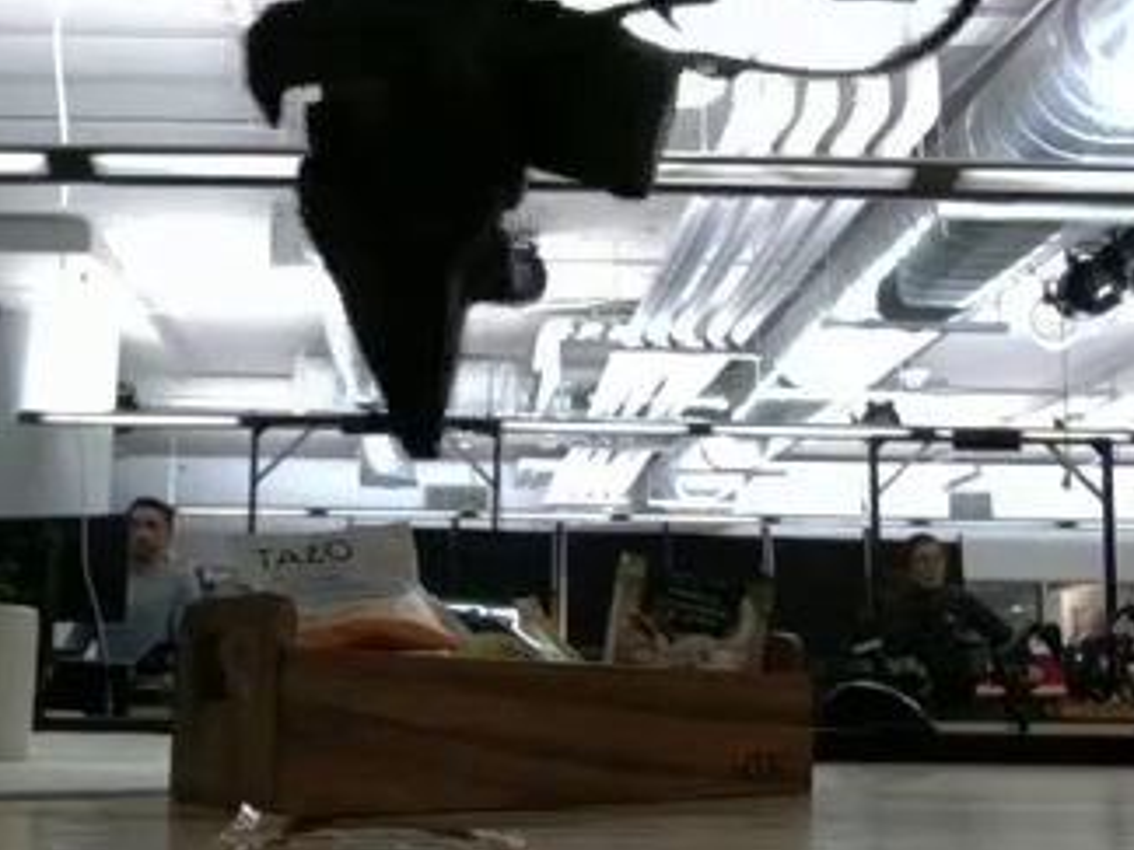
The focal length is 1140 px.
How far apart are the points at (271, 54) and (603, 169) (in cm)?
13.4
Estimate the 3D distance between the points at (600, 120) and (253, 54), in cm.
11.3
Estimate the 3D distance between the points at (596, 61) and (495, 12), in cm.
3.4
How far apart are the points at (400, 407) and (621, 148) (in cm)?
10.5
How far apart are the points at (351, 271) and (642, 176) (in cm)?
9.9
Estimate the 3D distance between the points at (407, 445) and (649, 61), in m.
0.132
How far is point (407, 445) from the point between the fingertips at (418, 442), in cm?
0.4
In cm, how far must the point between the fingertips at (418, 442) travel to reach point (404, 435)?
0.6
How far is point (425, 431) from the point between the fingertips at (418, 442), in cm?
0.6
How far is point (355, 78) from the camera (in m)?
0.289
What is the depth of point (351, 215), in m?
0.335
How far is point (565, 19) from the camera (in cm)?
33.6
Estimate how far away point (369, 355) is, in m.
0.347
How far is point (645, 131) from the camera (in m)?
0.334
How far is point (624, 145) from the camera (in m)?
0.348
